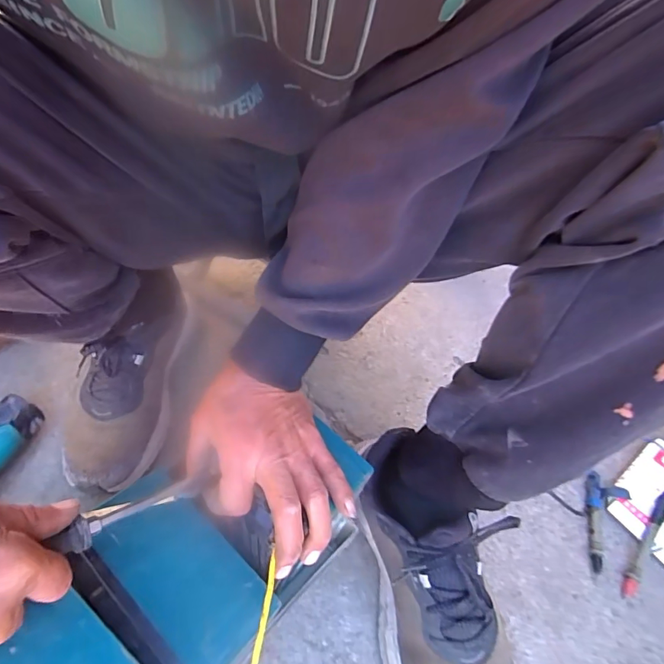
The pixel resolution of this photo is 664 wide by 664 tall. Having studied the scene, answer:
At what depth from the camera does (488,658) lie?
38.1 centimetres

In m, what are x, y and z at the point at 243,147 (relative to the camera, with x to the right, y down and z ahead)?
(-0.064, -0.130, 0.326)

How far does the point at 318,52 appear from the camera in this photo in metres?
0.22

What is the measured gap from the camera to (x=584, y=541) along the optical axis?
0.51 m

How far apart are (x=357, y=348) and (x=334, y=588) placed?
302 millimetres

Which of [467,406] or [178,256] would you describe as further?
[178,256]

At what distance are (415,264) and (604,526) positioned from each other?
402 millimetres

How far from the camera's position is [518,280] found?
298 mm

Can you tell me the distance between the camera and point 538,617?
1.522 feet

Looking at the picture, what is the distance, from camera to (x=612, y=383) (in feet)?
0.89

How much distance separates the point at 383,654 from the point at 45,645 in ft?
0.95

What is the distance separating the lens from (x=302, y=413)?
35.9 cm

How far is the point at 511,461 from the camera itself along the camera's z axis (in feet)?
1.01

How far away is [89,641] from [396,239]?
30.5 cm

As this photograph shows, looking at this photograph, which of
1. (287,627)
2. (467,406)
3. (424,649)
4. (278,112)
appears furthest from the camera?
(287,627)

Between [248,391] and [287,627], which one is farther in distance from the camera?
[287,627]

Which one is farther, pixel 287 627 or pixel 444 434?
pixel 287 627

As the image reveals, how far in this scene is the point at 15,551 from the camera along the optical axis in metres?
0.20

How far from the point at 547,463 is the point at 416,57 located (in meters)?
0.24

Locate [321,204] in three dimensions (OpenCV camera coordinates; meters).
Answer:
(-0.009, -0.087, 0.318)

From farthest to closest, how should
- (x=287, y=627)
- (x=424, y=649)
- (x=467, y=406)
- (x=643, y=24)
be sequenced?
(x=287, y=627) → (x=424, y=649) → (x=467, y=406) → (x=643, y=24)

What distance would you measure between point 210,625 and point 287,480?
4.50 inches

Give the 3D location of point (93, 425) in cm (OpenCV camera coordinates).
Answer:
(-25.4, 9.9, 46.2)
